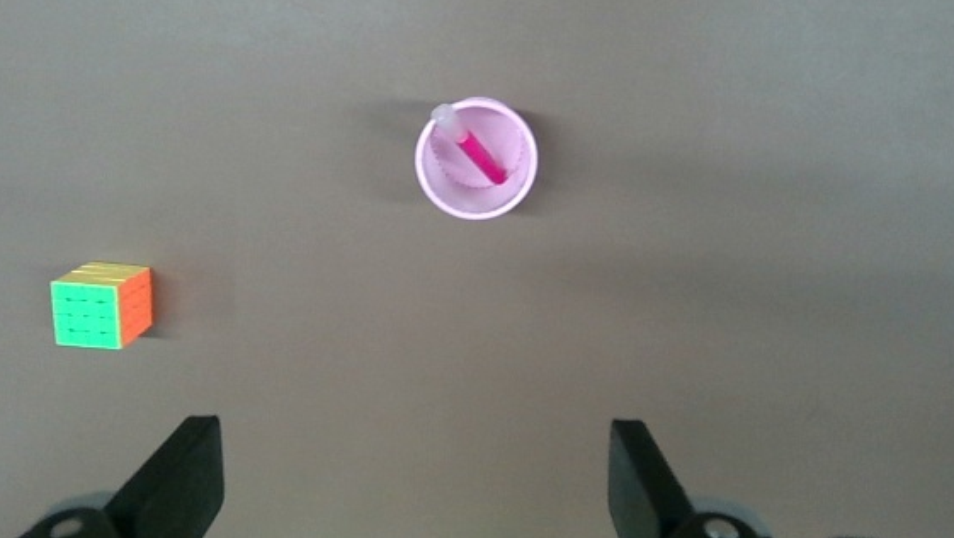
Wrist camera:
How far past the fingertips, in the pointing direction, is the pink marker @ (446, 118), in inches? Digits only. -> 12.4
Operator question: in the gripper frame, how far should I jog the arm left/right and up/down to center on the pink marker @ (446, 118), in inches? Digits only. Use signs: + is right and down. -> (0.1, -4.0)
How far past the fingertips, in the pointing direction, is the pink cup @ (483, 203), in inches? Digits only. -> 14.8
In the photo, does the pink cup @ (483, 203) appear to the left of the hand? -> No
